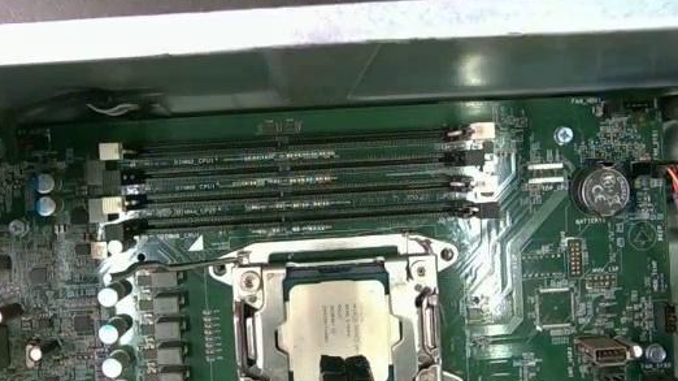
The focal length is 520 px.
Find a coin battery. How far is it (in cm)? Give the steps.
Pixel: (603, 186)
Edges: (573, 191), (630, 191)
Size in the image = 630 - 573 = 57 px
Physical size ≈ 2.3 cm
Depth = focal length · physical size / size in the image = 520 · 2.3 / 57 = 21.0 cm
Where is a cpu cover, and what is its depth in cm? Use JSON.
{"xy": [252, 329], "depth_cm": 20.6}
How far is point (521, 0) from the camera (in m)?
0.07
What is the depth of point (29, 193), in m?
0.21
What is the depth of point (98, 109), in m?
0.19
